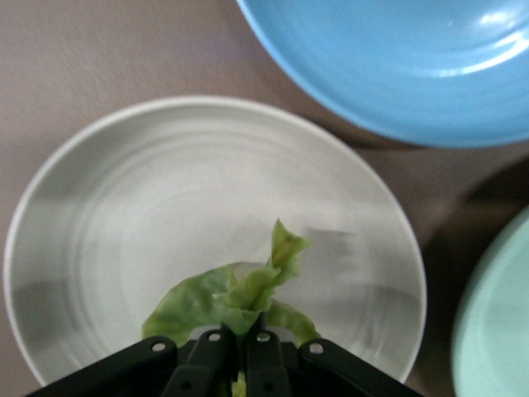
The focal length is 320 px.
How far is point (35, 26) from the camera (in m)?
0.145
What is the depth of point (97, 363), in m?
0.101
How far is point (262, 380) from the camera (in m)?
0.087
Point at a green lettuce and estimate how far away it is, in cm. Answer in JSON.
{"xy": [248, 294], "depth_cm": 13.7}
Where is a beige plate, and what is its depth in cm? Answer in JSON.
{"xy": [148, 207], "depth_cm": 15.9}
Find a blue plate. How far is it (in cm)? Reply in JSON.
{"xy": [397, 57], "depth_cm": 13.2}
